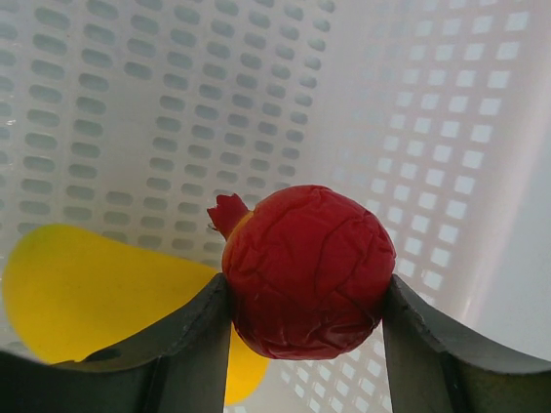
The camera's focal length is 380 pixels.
Q: Is the red round fruit located at column 307, row 273 positioned less than 16 mm from the arm's fingertips?
A: no
